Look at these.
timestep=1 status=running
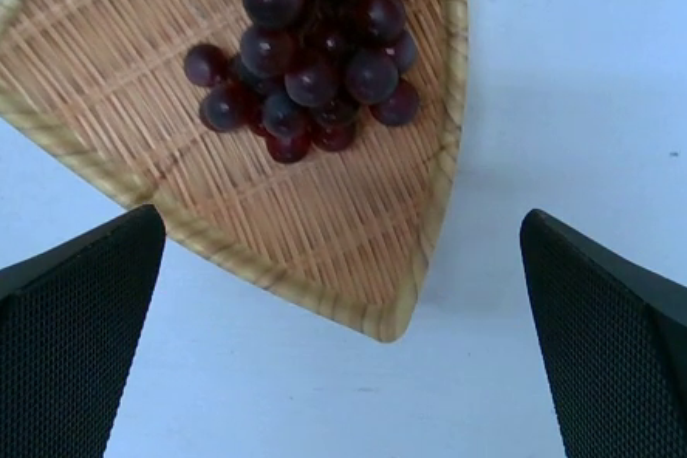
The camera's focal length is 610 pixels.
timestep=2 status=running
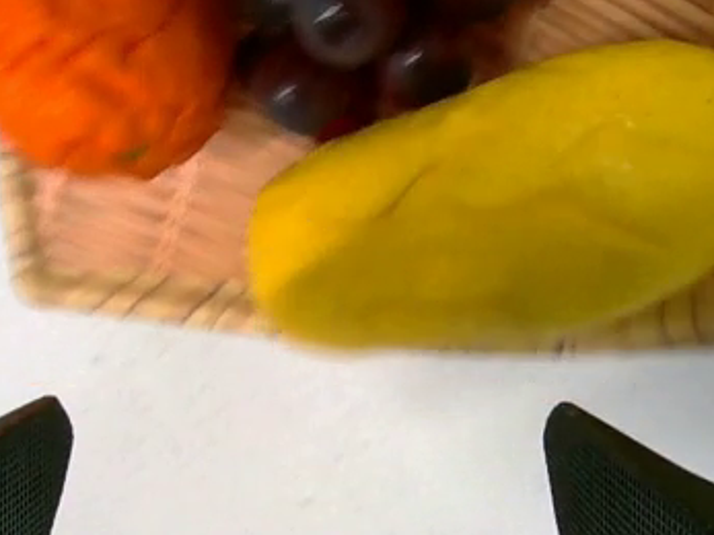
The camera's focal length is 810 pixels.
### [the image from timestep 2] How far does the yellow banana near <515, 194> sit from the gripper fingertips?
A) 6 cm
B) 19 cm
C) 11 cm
A

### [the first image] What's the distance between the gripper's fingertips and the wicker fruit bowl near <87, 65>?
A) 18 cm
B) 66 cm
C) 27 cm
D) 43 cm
A

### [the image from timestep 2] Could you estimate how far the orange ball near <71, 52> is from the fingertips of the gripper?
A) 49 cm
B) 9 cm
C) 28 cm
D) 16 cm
B

